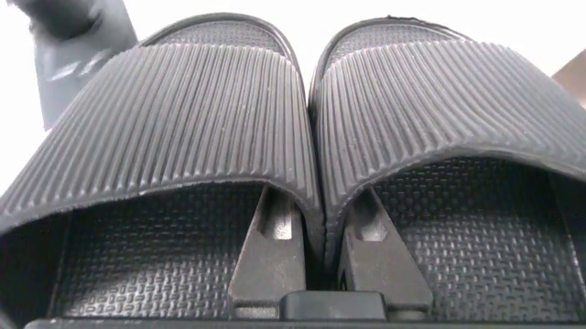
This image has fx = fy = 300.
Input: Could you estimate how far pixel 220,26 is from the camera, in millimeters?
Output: 136 millimeters
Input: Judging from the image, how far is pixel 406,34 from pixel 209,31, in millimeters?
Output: 90 millimeters
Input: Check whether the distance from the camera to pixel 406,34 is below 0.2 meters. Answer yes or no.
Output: Yes
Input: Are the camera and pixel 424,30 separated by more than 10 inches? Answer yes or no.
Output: No
